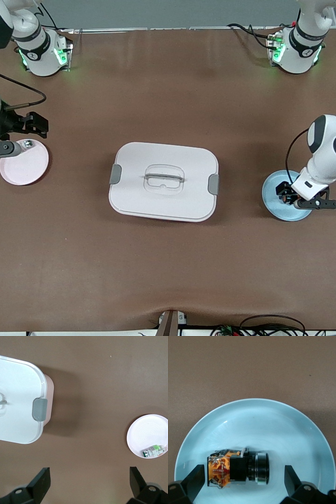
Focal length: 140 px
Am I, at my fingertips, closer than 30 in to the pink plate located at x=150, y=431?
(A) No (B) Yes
(B)
